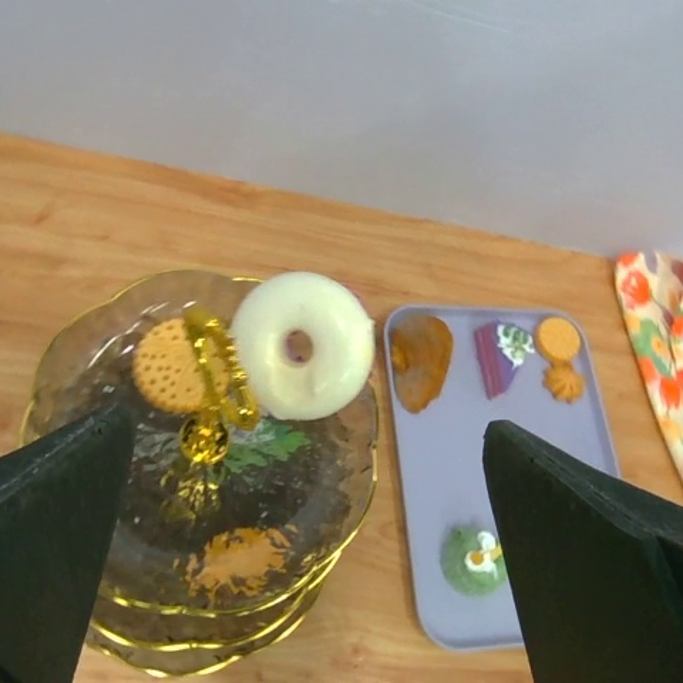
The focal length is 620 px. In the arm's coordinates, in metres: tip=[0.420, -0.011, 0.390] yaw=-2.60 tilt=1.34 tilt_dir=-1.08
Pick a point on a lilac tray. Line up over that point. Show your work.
Lilac tray: pixel (468, 622)
Where the gripper would land: (241, 527)
Gap right in the image ≈ 0.214 m
Gap up in the image ≈ -0.026 m
Image right, in the arm's axes = (cos(yaw), sin(yaw)) = (cos(-2.60), sin(-2.60)) = (-0.857, -0.516)
Image up, in the arm's axes = (-sin(yaw), cos(yaw)) = (0.516, -0.857)
Move = gap right × image right + gap up × image up = 0.214 × (-0.857, -0.516) + (-0.026) × (0.516, -0.857) = (-0.197, -0.088) m
Goal = tip + move = (0.420, -0.011) + (-0.197, -0.088) = (0.223, -0.099) m
Distance to move = √((-0.197)² + (-0.088)²) = 0.216 m
Lined up already (within 0.02 m)? 0.216 ≥ 0.02, so no
